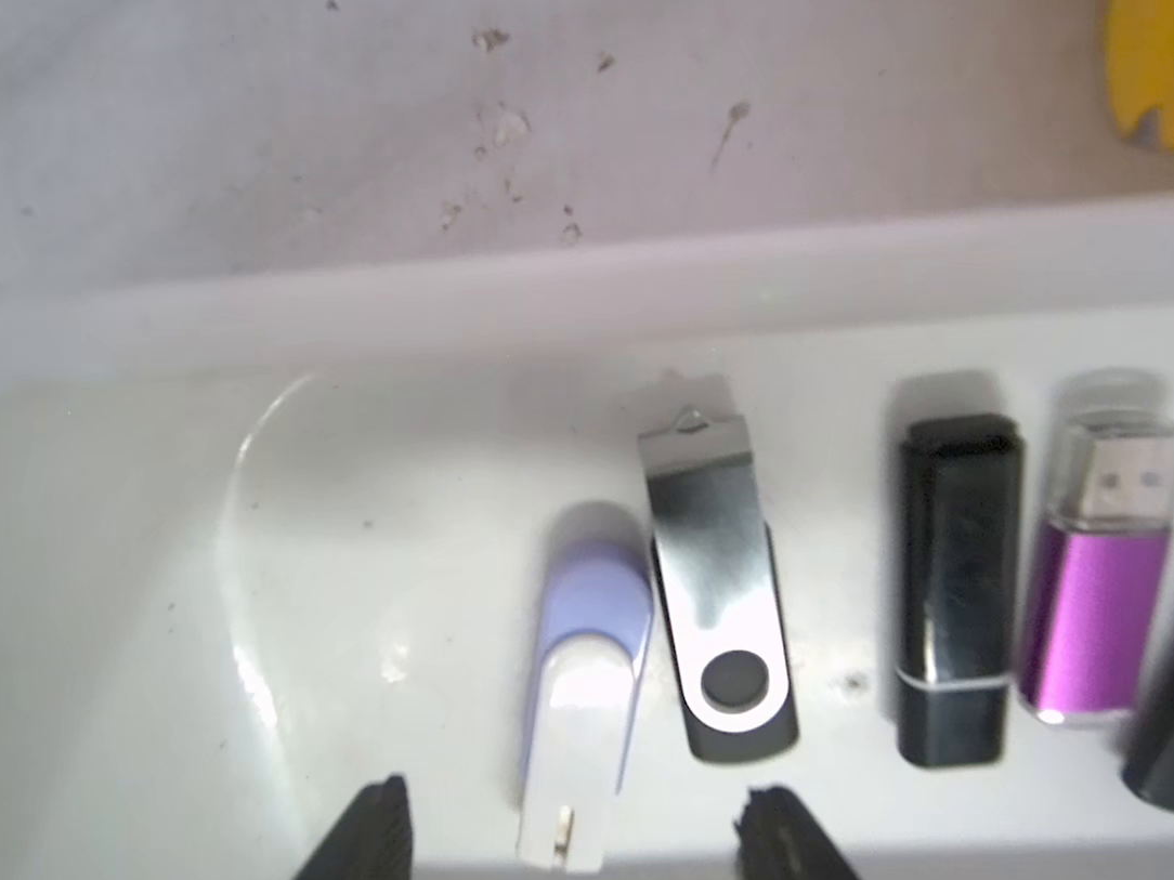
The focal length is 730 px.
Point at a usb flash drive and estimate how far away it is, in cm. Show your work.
Pixel: (1103, 539)
Opposite edges: (1065, 722), (1129, 411)
Span in the image = √((1129 - 1065)² + (722 - 411)²) = 318 px
True span ≈ 4.9 cm
Distance from the camera = focal length × true span / span in the image = 730 × 4.9 / 318 = 11.2 cm
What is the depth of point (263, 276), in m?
0.112
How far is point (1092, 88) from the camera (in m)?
0.100
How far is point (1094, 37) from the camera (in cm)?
9.8
